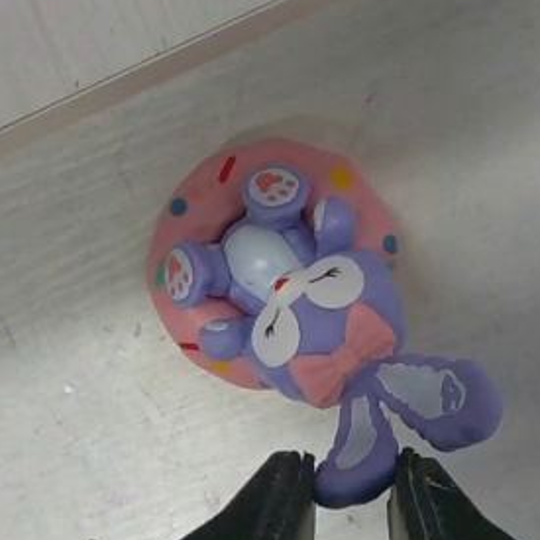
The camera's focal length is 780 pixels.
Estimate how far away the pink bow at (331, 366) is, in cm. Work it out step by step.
True size ~ 2.2 cm
Endpoints: (302, 393), (382, 321)
Size in the image = sqrt((382 - 302)**2 + (393 - 321)**2) = 108 px
Distance = focal length * true size / size in the image = 780 * 2.2 / 108 = 15.9 cm
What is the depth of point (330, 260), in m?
0.16
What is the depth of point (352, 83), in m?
0.20
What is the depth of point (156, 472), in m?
0.21
